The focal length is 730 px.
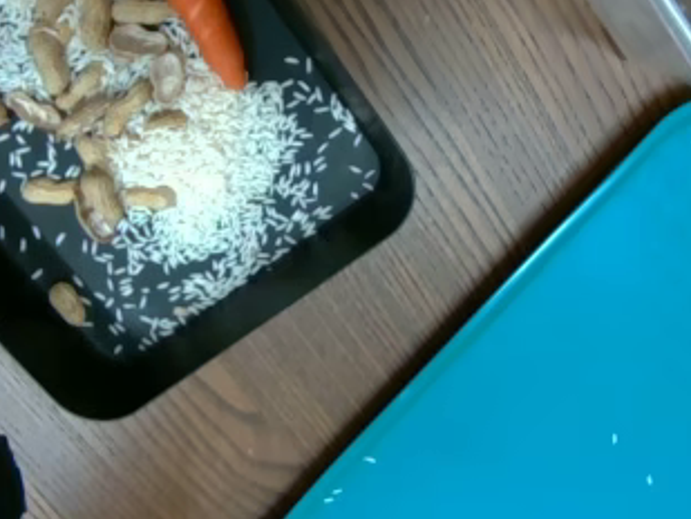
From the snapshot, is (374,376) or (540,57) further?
(374,376)

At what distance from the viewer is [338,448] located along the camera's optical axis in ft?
1.287

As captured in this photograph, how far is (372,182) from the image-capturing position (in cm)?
34.3

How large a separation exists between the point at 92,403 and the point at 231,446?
79 mm

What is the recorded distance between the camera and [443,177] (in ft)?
1.137

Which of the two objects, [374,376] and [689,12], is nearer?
[689,12]

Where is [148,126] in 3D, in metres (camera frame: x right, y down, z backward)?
(-0.087, -0.059, -0.323)

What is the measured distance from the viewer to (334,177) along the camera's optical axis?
1.119ft

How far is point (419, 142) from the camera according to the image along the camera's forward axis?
1.116 ft

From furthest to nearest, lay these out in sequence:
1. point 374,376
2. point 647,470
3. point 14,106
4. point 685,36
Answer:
point 647,470 > point 374,376 > point 14,106 > point 685,36

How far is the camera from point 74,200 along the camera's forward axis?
1.097ft

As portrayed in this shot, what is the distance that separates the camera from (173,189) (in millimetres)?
334

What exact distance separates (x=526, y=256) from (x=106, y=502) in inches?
10.01

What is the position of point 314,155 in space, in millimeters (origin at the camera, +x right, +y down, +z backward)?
(-14, -48, -336)

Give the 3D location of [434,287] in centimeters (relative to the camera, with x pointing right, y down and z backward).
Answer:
(4.5, 1.4, -36.5)

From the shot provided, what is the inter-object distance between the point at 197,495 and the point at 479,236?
0.203 m

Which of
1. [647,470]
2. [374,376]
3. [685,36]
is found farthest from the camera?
[647,470]

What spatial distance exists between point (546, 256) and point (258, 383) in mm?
159

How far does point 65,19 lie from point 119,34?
0.92 inches

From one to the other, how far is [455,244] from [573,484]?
15.9 centimetres

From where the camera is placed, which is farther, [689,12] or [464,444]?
[464,444]

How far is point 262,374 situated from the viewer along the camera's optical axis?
0.375 meters

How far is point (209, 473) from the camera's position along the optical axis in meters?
0.392
